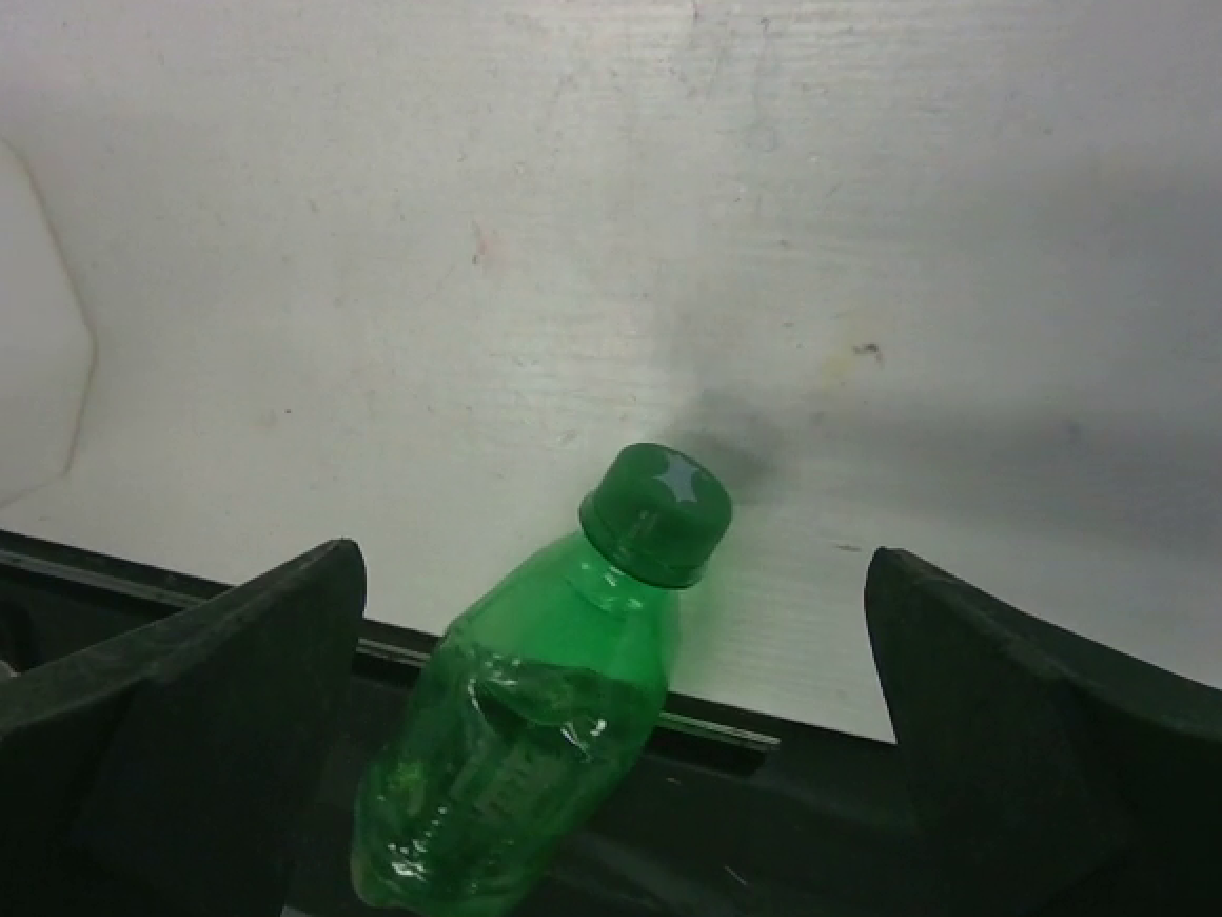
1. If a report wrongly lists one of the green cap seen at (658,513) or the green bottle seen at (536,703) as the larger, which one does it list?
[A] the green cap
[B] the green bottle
A
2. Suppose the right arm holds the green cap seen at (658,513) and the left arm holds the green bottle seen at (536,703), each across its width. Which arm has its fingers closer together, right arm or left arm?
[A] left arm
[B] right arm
B
